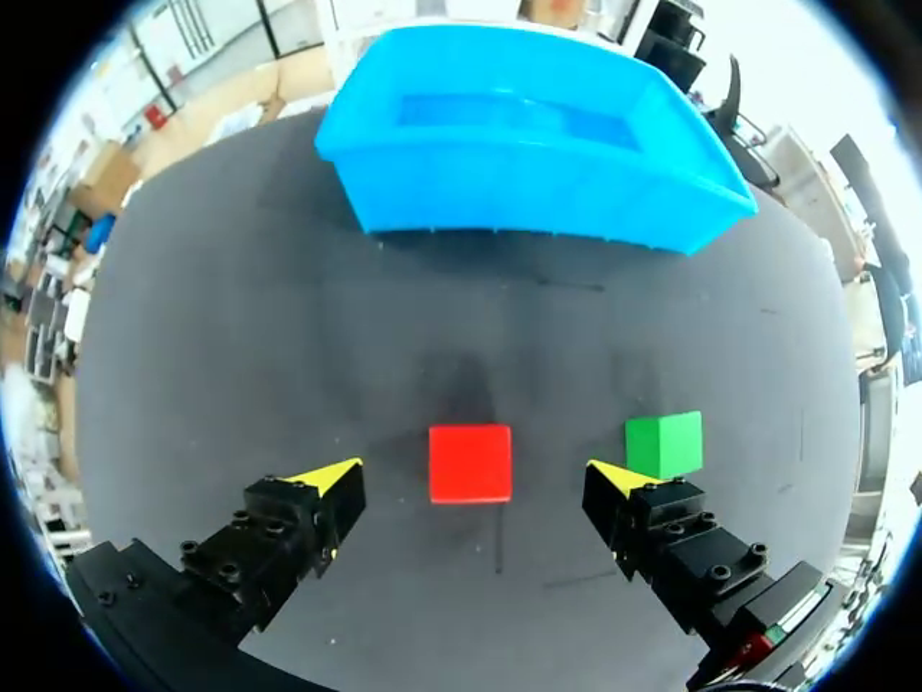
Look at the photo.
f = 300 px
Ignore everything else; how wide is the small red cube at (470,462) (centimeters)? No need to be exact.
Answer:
3 centimeters.
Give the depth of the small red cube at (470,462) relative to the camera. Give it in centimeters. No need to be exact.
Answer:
11 centimeters.
